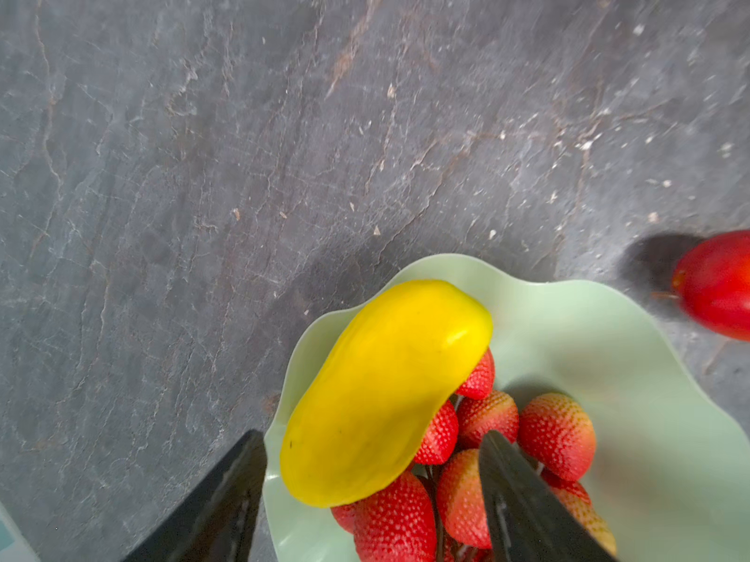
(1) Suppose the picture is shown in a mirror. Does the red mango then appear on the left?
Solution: yes
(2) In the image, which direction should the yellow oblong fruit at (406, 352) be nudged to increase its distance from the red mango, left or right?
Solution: left
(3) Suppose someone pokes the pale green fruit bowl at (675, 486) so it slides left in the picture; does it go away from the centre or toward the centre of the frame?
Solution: toward the centre
